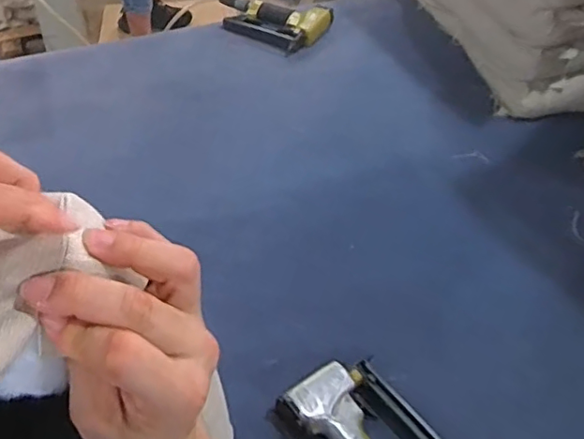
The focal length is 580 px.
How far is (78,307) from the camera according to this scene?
25.8 centimetres

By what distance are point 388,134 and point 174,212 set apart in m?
0.41

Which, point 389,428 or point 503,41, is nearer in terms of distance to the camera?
point 389,428

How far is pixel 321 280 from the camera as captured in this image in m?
0.84

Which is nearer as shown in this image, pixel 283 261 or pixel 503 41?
pixel 283 261

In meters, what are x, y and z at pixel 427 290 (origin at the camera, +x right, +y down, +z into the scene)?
(0.165, 0.090, 0.820)

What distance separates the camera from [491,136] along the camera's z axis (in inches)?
41.96

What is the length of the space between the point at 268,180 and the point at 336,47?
1.385 ft

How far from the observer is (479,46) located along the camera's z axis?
3.754ft

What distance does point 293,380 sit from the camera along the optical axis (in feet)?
2.46

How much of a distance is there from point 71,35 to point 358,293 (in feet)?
4.17

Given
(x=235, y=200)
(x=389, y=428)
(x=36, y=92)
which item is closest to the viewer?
(x=389, y=428)

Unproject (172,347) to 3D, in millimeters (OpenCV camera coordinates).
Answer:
(-60, 63, 282)

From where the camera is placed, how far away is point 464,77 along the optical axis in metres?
1.18

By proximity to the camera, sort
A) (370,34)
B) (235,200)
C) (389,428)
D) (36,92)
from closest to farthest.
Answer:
(389,428) < (235,200) < (36,92) < (370,34)

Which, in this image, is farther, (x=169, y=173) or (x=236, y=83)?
(x=236, y=83)

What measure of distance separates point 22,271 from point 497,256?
76.1cm

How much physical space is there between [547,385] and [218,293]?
41.6cm

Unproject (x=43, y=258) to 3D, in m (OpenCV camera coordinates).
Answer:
(-0.121, 0.019, 0.262)

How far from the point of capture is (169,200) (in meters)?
0.89

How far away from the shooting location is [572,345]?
0.82 meters

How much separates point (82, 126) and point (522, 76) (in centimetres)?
74.7

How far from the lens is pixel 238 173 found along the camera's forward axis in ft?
3.07
